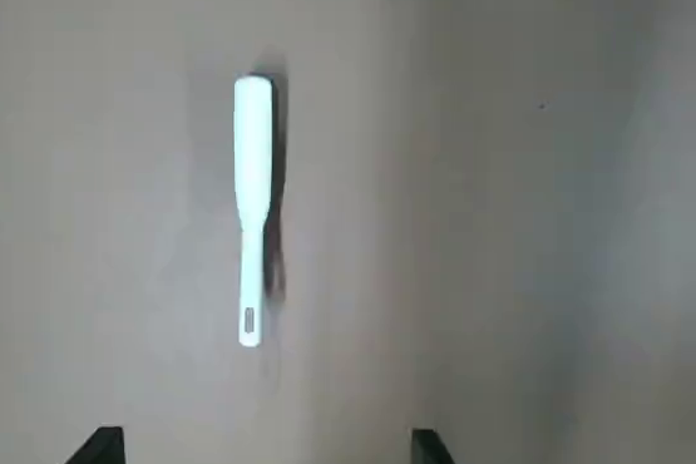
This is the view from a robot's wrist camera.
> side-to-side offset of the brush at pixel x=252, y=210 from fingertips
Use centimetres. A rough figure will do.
4 centimetres left
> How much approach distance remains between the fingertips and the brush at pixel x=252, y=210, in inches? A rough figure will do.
15 inches
